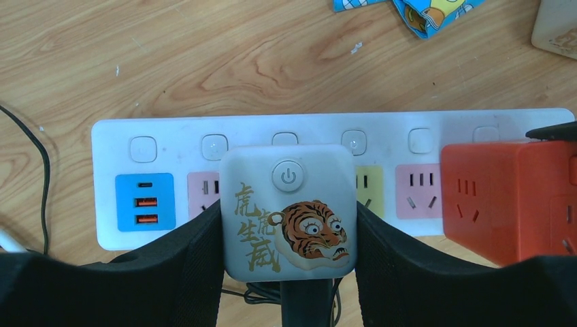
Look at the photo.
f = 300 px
Query: How far ahead, along the approach direction, is the blue cloth at (427, 15) from the gripper fingers in centimetres? Return JSON.
Result: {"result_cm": 11.3}
Query: Is the gripper currently to the right of the blue cloth at (427, 15), so that it must move left? Return JSON.
Result: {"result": false}
